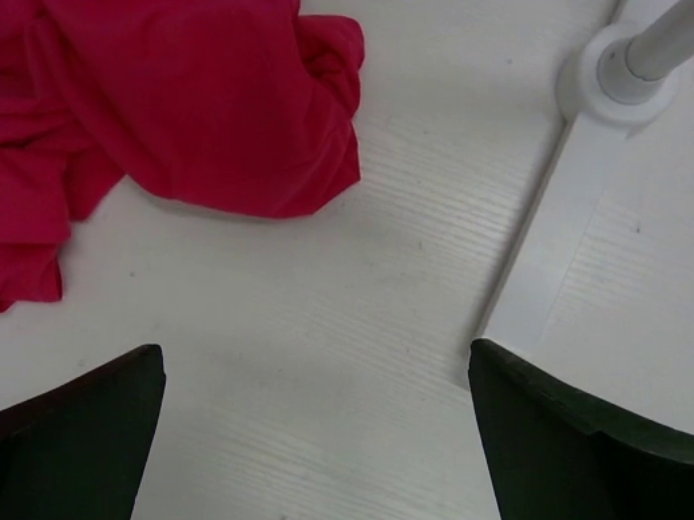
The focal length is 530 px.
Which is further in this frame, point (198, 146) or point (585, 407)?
point (198, 146)

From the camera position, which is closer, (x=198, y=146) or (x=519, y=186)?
(x=198, y=146)

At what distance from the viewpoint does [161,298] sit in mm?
304

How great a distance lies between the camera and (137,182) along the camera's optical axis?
284 mm

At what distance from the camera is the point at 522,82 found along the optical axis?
1.026ft

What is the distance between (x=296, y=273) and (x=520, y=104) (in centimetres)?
16.3

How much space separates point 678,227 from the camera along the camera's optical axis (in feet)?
1.020

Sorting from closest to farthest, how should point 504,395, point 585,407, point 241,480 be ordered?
point 585,407 < point 504,395 < point 241,480

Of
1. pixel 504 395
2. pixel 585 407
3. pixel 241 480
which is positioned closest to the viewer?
pixel 585 407

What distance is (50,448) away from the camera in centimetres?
8.7

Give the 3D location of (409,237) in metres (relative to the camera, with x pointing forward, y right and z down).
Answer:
(0.308, 0.036, -0.013)

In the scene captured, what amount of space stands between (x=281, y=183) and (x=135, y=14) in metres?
0.110

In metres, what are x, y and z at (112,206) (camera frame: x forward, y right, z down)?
(0.306, -0.137, -0.031)

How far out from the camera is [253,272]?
0.306 meters

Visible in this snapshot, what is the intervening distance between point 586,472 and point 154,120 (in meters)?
0.253

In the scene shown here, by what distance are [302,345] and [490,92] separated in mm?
182

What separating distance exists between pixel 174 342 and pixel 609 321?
25.3cm

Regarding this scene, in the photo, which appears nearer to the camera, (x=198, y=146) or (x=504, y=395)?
(x=504, y=395)

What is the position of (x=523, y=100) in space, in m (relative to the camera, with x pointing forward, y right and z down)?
(0.312, 0.102, -0.092)

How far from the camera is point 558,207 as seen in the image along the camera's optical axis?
0.291 meters

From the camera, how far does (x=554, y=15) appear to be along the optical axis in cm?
31.5

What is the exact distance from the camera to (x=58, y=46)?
0.268 m

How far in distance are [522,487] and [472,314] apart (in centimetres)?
20.5
